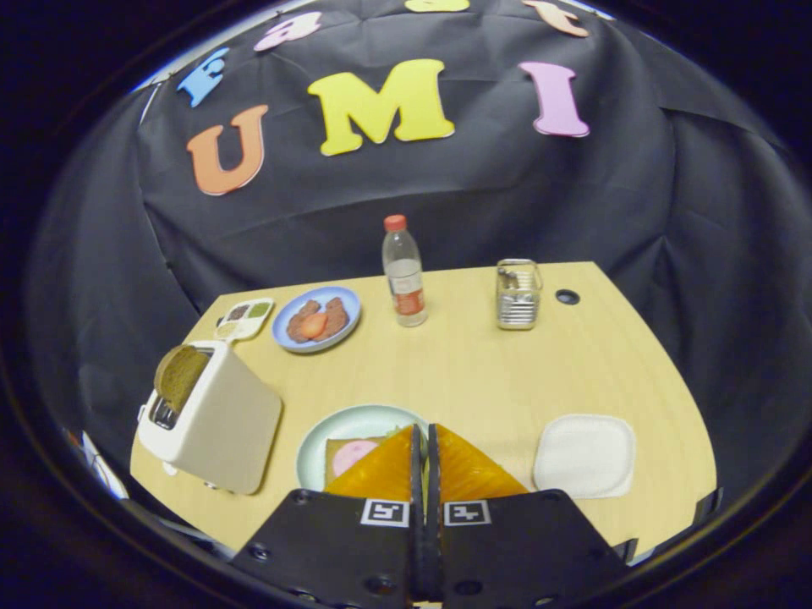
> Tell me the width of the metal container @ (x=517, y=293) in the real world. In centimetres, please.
roughly 7.5 cm
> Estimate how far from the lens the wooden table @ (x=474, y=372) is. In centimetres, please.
roughly 40.7 cm
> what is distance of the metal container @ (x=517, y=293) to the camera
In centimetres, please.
roughly 44.7 cm
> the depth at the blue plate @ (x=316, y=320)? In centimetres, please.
roughly 51.9 cm
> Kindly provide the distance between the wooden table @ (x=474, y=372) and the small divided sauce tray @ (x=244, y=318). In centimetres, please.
roughly 56.7 cm
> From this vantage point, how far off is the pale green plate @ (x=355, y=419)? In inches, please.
roughly 13.3 in
